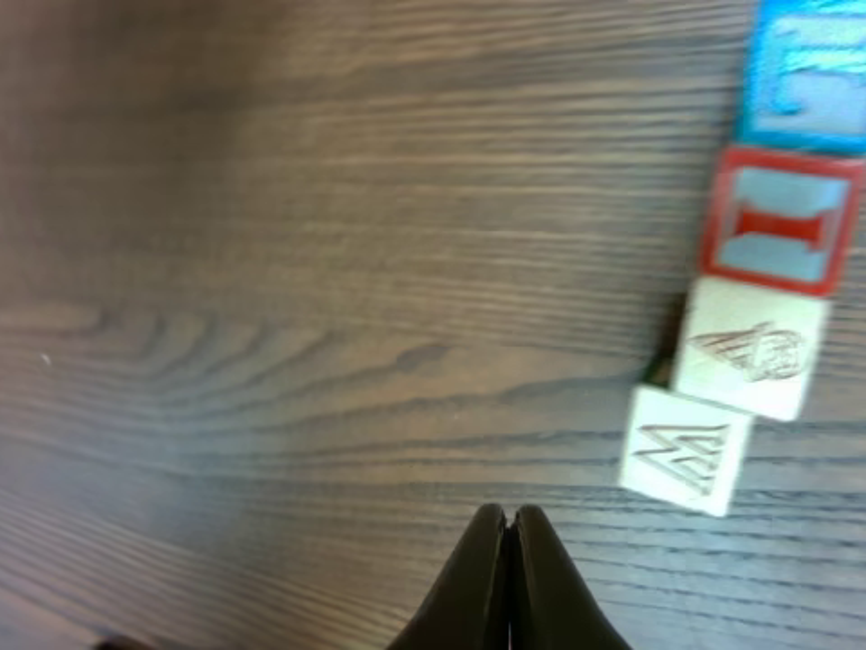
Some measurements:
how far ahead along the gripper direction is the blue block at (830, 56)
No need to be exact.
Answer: 2 inches
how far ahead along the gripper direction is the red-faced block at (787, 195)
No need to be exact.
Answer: 2 inches
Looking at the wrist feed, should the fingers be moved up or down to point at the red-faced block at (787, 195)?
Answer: up
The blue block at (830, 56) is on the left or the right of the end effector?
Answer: right
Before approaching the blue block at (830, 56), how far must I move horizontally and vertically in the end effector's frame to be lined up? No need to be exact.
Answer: 3 inches right / 3 inches up
